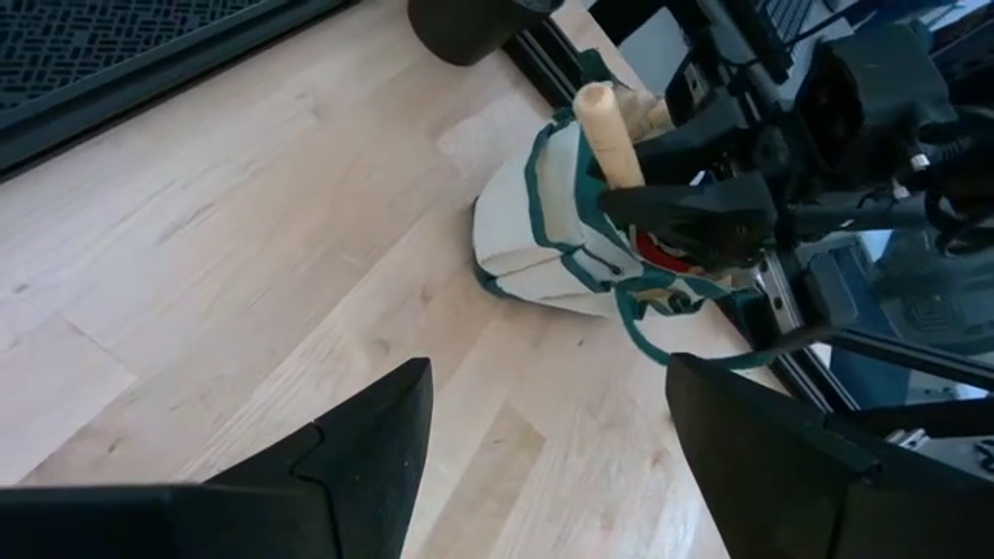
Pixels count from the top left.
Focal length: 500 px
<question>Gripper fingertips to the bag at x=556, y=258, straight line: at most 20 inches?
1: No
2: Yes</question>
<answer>2</answer>
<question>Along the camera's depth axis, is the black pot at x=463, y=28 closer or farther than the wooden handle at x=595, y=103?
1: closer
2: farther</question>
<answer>2</answer>
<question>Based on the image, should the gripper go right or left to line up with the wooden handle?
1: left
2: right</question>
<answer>2</answer>
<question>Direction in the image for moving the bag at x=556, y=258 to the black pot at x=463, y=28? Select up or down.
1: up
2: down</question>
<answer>1</answer>
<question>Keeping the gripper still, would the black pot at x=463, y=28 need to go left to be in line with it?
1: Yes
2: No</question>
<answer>2</answer>
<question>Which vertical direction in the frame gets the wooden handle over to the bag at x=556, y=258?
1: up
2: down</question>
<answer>2</answer>
